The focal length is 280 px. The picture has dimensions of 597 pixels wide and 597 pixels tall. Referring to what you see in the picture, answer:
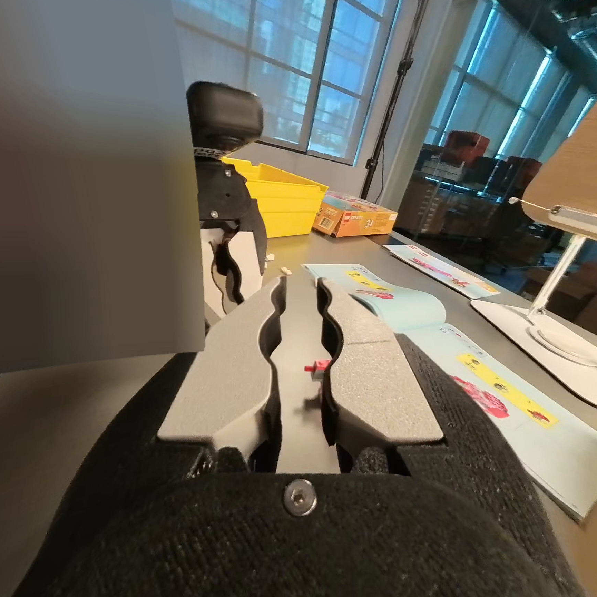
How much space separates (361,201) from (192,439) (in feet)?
2.575

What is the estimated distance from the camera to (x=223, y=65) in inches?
101.59

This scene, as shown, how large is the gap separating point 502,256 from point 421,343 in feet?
14.126

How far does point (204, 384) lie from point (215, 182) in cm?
20.5

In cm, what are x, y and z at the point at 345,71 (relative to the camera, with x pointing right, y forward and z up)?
(50.7, 305.3, 245.0)

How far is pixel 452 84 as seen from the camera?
12.013 feet

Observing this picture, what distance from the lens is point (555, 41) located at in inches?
146.27

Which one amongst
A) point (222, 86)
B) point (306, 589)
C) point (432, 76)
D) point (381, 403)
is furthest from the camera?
point (432, 76)

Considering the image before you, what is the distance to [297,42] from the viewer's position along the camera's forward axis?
2.732 m

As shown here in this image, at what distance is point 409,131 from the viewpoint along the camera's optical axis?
10.819 ft

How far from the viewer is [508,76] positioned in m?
3.985

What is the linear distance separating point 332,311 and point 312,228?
0.571 m

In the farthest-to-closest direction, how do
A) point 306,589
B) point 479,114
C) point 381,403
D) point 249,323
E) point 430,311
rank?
point 479,114 → point 430,311 → point 249,323 → point 381,403 → point 306,589

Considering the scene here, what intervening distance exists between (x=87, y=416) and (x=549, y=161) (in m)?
0.630

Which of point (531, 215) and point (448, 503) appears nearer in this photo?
point (448, 503)

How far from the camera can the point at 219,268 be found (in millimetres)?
263

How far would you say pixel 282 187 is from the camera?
47.2 cm

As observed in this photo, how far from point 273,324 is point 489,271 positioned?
417.8 centimetres

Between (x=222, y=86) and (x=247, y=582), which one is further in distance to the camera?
(x=222, y=86)

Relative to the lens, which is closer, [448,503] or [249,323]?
[448,503]

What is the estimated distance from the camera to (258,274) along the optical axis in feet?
0.804

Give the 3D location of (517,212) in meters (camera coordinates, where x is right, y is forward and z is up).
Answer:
(2.732, 3.445, 1.063)

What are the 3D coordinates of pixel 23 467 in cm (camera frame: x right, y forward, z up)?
(-13.6, 13.8, -8.4)
